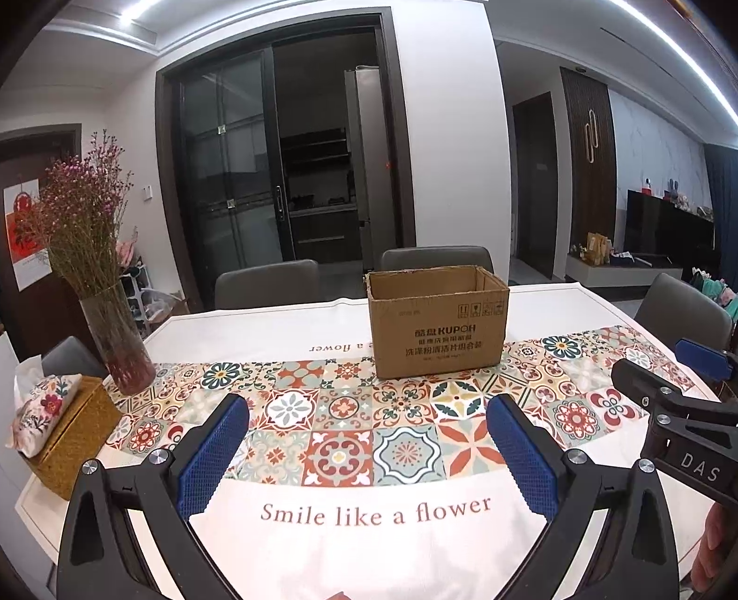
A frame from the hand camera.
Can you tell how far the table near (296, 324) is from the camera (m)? 0.726 m.
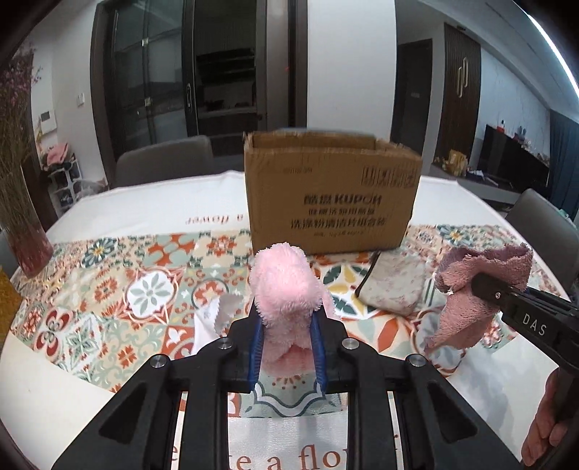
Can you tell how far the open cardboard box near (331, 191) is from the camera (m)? 0.257 m.
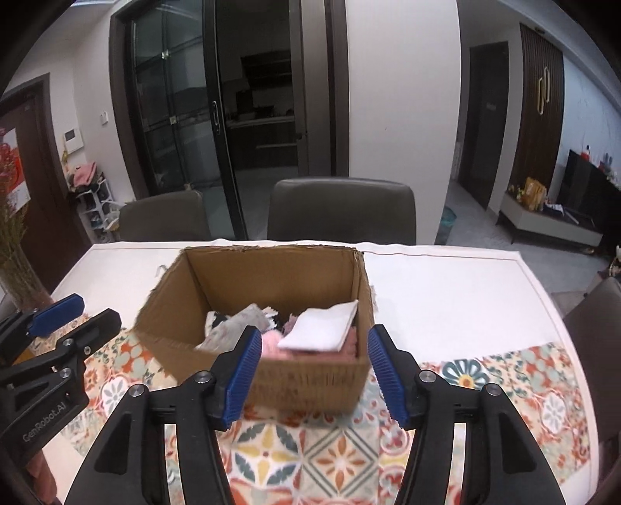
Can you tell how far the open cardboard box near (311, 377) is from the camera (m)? 0.180 m.
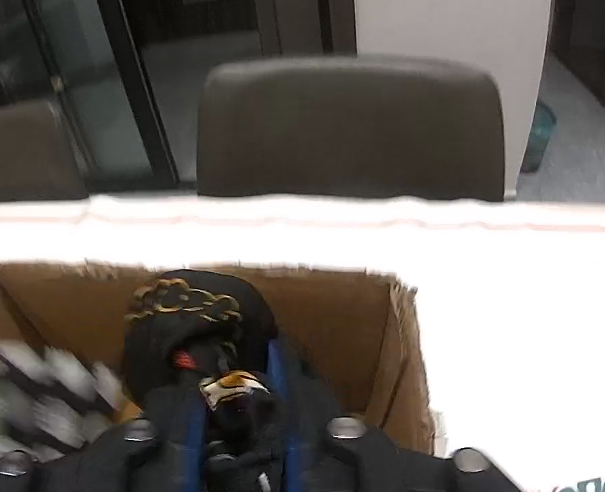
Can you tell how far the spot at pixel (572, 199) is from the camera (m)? 1.492 m.
